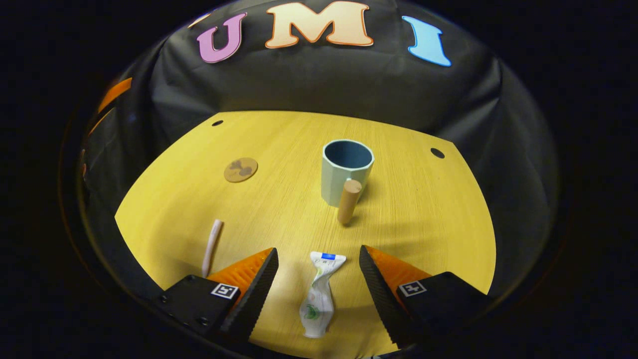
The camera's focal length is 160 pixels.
| depth to the round brown coaster at (240, 169) (cm) | 34.4 |
| depth of the yellow wooden table at (279, 149) (cm) | 40.2 |
| depth at the pale green cup at (347, 172) (cm) | 21.2 |
| farther-by the surface at (419, 211) vs the crumpled white toothpaste tube at (319, 294) (cm) | 10.8 |
